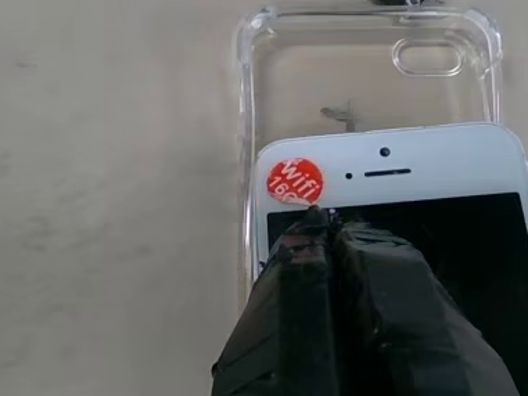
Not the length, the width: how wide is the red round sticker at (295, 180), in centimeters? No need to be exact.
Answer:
About 1 centimeter, judging by the image.
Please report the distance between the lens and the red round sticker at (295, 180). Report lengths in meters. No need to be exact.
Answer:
About 0.11 meters.
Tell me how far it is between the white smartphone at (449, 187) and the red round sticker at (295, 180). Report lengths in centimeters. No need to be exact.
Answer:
Somewhere around 3 centimeters.
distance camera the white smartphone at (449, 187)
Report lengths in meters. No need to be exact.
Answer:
It's about 0.11 meters away.
